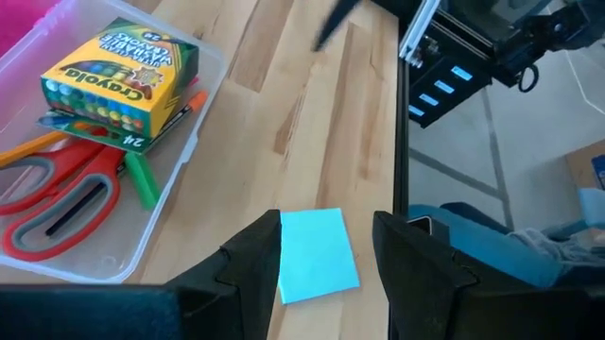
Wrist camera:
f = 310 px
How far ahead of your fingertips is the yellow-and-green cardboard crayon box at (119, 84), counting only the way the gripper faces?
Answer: 0.123 meters
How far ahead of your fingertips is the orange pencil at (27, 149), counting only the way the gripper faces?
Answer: 0.092 meters
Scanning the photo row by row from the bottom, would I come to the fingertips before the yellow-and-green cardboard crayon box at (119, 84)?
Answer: yes
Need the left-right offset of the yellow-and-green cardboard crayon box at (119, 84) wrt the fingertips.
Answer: left by 0.140 meters
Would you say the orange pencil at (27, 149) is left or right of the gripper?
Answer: left
